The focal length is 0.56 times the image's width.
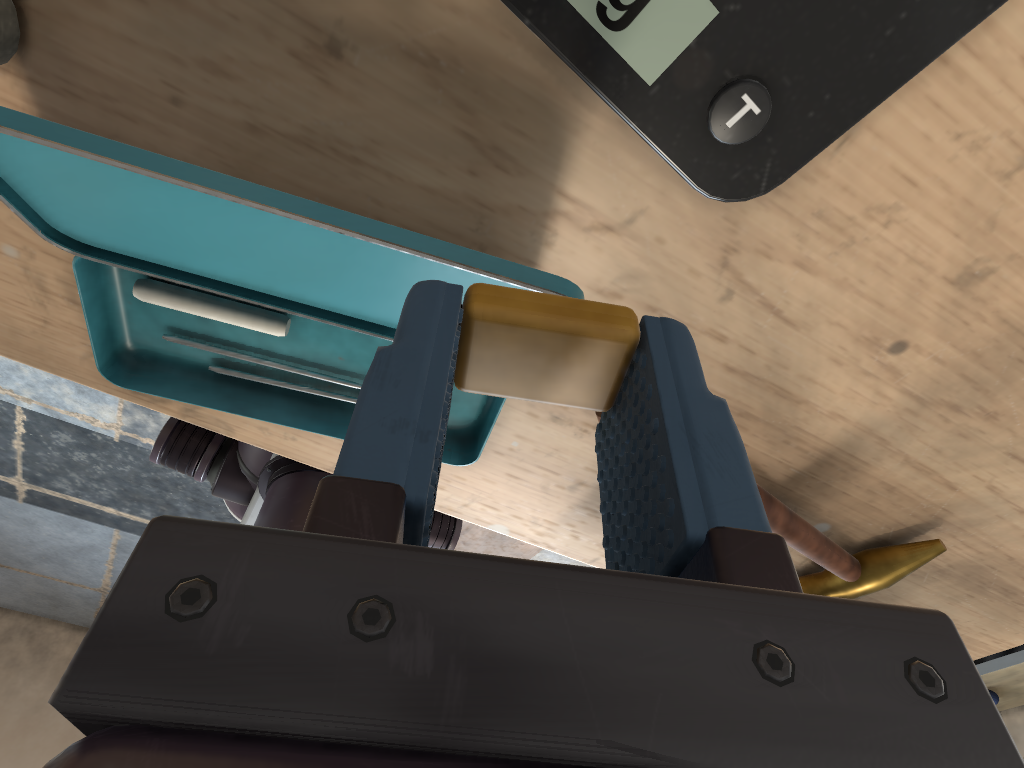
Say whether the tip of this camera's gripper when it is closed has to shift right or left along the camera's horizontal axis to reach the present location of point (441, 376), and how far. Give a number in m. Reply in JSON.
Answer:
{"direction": "left", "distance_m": 0.017}

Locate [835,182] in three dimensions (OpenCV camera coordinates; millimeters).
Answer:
(113, -70, 205)

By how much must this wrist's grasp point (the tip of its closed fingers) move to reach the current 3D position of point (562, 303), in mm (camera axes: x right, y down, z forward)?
(5, -12, -14)

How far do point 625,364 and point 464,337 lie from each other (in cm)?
3.3

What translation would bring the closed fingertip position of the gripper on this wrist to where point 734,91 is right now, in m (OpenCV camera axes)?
(0.058, -0.079, 0.036)

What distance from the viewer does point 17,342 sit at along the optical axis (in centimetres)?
27.5

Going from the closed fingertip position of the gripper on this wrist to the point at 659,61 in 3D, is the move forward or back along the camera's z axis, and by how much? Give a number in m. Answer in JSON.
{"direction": "forward", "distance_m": 0.033}

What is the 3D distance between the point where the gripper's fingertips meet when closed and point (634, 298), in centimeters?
12.4

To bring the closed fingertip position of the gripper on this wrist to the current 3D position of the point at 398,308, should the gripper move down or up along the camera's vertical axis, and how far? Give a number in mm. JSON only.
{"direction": "up", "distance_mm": 24}

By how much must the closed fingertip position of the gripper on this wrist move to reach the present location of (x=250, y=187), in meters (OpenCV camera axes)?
(-0.074, -0.048, 0.023)

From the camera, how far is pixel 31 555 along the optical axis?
224.6 centimetres

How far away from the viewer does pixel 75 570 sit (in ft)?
7.595

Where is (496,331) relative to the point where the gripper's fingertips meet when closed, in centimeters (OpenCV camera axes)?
(-0.8, -0.6, -1.7)

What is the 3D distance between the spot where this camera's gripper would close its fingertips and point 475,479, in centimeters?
21.1

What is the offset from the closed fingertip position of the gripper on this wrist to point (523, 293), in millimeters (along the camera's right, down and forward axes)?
(-3, -14, -14)

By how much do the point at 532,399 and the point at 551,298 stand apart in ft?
0.075

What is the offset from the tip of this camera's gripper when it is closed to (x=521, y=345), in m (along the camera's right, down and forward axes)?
(-0.004, -0.004, -0.015)

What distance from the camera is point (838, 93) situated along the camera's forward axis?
16.8 centimetres

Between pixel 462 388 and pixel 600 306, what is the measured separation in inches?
1.33

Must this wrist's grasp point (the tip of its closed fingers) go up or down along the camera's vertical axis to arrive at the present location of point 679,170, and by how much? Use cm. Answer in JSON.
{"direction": "up", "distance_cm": 6.4}
